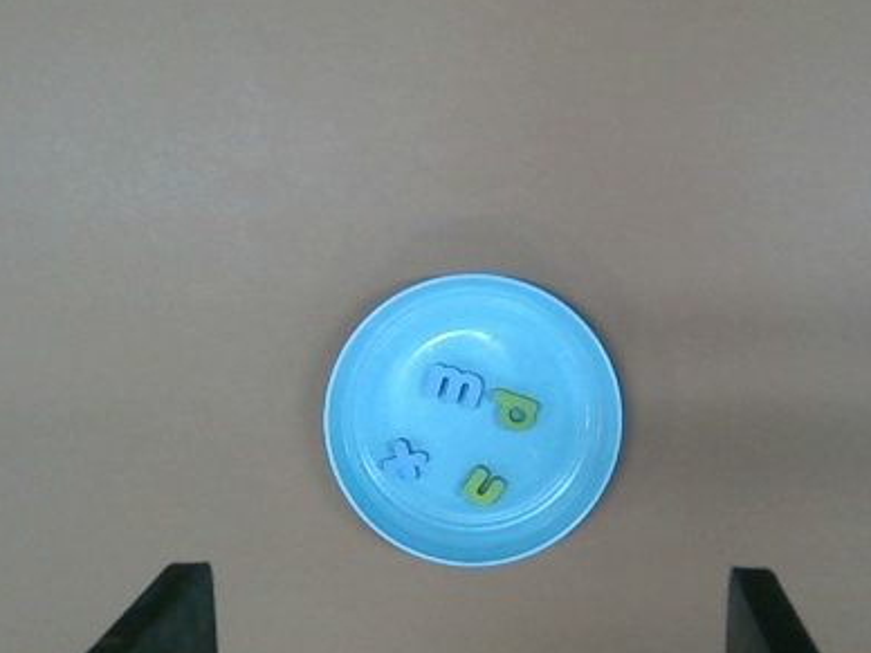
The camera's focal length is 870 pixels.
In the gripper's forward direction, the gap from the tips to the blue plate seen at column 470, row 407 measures 17.1 in.
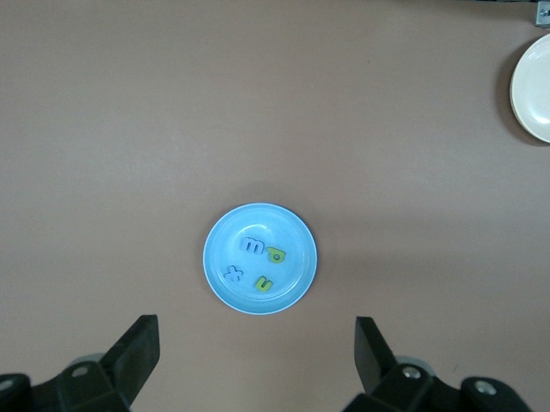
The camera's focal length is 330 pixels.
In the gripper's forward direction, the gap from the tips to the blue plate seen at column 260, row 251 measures 17.2 in.
